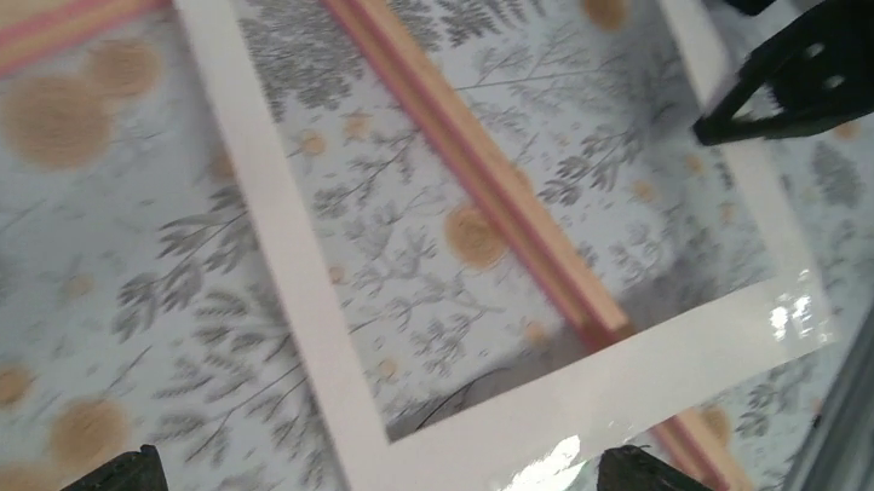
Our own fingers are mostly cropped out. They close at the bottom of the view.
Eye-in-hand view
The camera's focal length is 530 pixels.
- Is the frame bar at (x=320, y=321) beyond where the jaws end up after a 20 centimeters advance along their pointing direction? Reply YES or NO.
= NO.
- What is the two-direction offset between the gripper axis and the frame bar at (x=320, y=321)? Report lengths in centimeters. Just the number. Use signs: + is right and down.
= [-2.7, 4.8]
